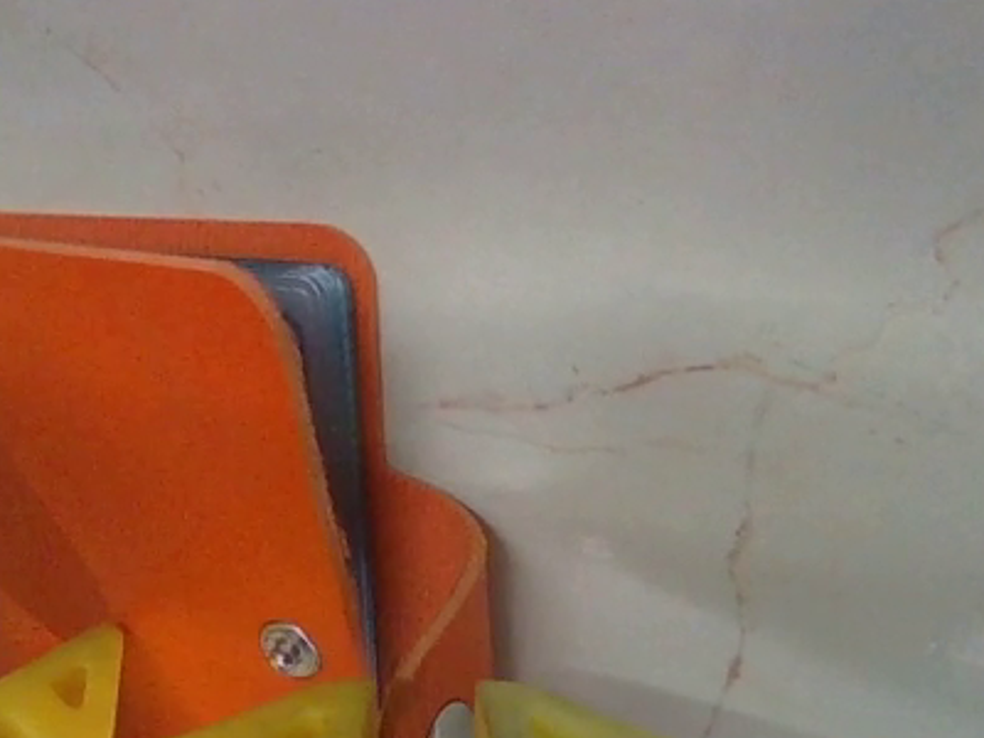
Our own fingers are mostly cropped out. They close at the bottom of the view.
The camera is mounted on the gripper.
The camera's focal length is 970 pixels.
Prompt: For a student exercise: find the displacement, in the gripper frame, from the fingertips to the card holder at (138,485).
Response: left by 1.4 in, up by 0.3 in and forward by 1.2 in

